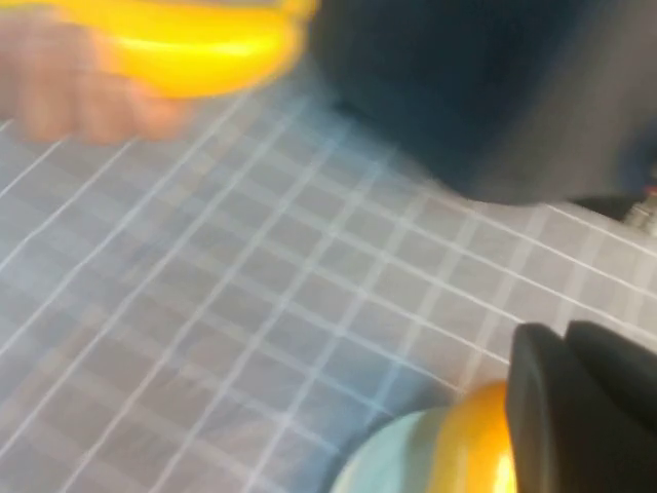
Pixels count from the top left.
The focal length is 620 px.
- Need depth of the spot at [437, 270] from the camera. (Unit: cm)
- 55.5 cm
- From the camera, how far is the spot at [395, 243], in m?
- 0.563 m
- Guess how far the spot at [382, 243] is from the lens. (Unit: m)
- 0.562 m
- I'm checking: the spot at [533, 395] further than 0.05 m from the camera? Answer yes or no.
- yes
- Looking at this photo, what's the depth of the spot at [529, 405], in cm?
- 10.5 cm
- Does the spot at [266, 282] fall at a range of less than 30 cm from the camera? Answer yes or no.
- no
